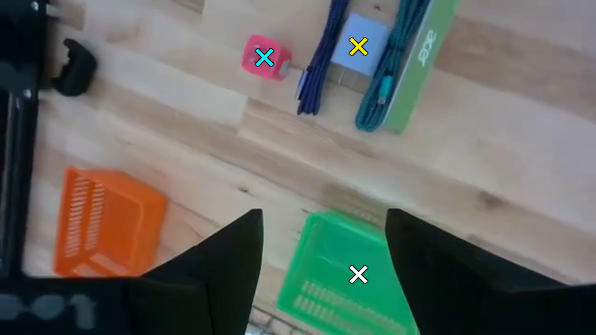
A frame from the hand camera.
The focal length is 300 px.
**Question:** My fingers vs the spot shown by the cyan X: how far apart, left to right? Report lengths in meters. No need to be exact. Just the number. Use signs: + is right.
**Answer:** -0.04

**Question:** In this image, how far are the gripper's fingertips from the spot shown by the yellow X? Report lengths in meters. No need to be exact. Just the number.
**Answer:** 0.21

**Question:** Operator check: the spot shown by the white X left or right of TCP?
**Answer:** right

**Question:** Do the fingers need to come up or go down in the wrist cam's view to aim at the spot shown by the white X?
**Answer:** down

